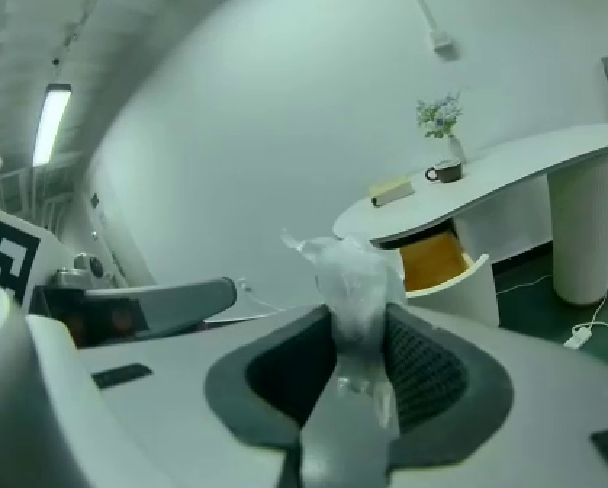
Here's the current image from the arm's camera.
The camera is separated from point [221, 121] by 47 inches.
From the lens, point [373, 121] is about 35 inches away.
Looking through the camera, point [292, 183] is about 47 inches away.
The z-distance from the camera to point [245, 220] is 56 inches.
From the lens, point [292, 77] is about 37 inches away.
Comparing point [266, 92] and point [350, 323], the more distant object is point [266, 92].
